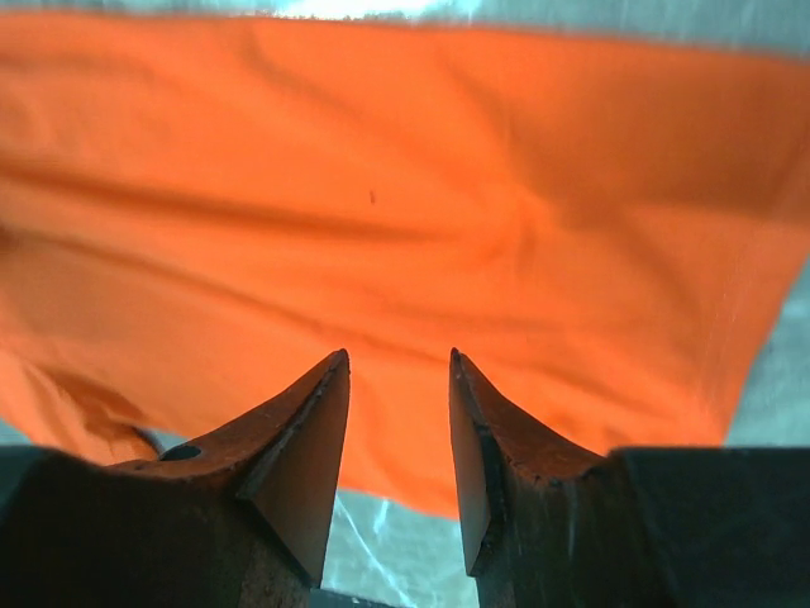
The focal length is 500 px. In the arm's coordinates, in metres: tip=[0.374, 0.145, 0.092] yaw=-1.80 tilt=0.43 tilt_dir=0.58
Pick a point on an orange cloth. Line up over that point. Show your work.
Orange cloth: pixel (241, 199)
Where the gripper would land: (461, 250)
Error right in the image: about -0.103 m
Error up in the image: about 0.012 m
Image right, in the arm's axes = (cos(yaw), sin(yaw)) = (cos(-1.80), sin(-1.80)) = (-0.227, -0.974)
Image up, in the arm's axes = (-sin(yaw), cos(yaw)) = (0.974, -0.227)
Move = error right * image right + error up * image up = -0.103 * (-0.227, -0.974) + 0.012 * (0.974, -0.227) = (0.035, 0.098) m
Goal = tip + move = (0.374, 0.145) + (0.035, 0.098) = (0.409, 0.243) m
Distance to move = sqrt(0.035^2 + 0.098^2) = 0.104 m
Lined up to begin with (within 0.02 m)? 0.104 >= 0.02, so no
